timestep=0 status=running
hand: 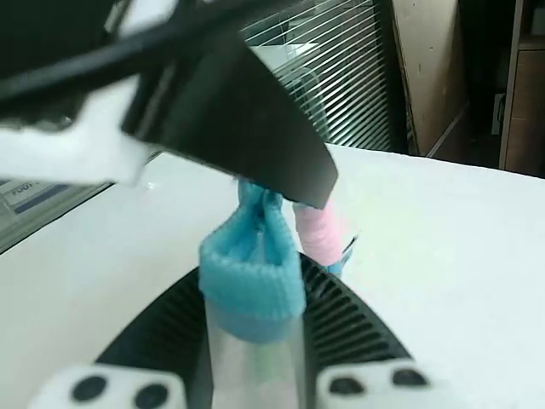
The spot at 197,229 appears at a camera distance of 13 inches.
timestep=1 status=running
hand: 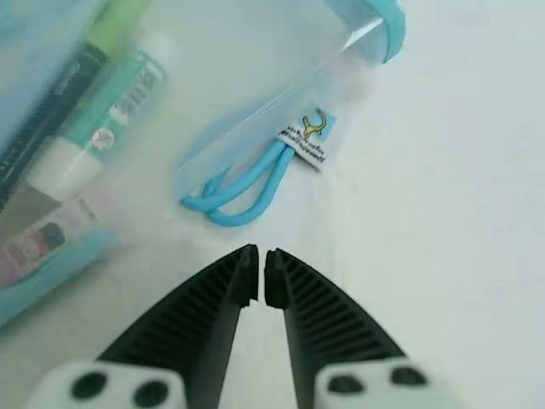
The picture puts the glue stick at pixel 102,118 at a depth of 7 inches.
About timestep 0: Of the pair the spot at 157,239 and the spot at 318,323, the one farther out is the spot at 157,239.
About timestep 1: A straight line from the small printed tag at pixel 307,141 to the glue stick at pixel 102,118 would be 4 inches long.
